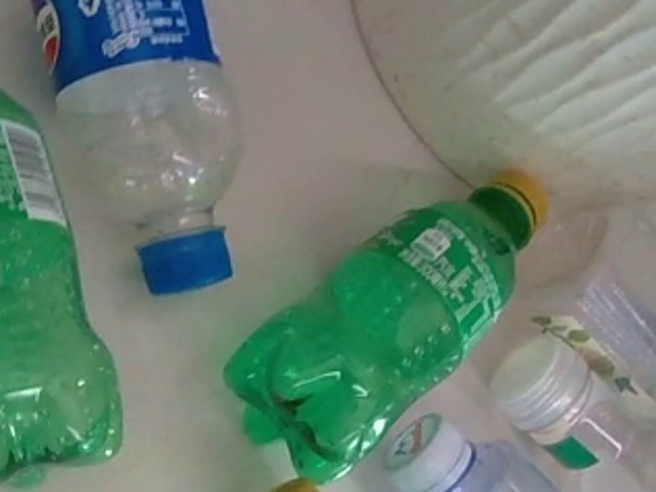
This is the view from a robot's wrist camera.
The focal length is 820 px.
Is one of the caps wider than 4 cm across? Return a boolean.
False
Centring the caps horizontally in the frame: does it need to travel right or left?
right
